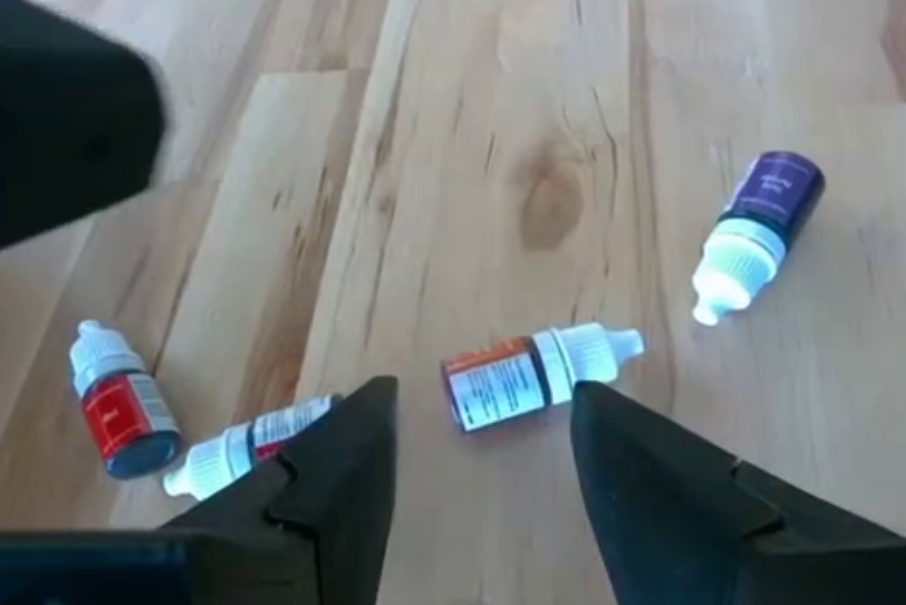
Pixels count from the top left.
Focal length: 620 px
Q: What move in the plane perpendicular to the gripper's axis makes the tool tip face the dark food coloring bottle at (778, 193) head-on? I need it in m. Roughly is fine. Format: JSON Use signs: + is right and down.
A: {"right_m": 0.07, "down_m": -0.03}
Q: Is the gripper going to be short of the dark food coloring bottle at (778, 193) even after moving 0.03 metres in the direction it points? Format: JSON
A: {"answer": true}
